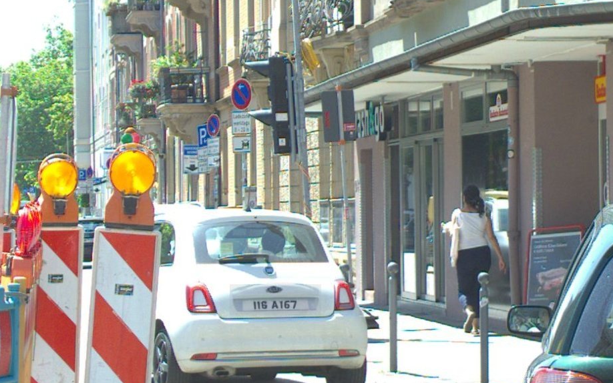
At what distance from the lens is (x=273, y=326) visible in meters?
16.9

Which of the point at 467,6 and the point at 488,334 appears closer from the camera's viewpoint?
the point at 488,334

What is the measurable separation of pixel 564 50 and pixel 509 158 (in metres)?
5.82

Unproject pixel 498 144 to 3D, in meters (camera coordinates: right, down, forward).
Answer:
(2.46, -0.60, 29.46)

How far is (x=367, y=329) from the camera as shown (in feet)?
55.7

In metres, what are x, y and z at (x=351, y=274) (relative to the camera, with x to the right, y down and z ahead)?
(0.34, 0.62, 17.19)

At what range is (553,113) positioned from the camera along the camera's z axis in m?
26.3

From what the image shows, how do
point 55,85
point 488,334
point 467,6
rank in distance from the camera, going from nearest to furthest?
point 55,85 < point 488,334 < point 467,6

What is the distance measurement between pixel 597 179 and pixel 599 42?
337 cm

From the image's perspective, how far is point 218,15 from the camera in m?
73.0

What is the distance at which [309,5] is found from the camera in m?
50.0

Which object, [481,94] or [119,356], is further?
[481,94]

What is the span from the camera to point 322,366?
55.3ft

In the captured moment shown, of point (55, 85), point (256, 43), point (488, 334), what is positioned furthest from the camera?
point (256, 43)

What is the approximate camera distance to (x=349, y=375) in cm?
1770

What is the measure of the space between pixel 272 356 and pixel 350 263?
95 centimetres

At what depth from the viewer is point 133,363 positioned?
1207 cm

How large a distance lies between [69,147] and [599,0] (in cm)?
1426

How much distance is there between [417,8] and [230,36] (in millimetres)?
34106

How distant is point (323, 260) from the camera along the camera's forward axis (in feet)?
56.7

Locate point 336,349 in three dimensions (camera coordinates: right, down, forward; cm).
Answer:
(22, 116, 1691)

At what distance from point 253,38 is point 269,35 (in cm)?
469
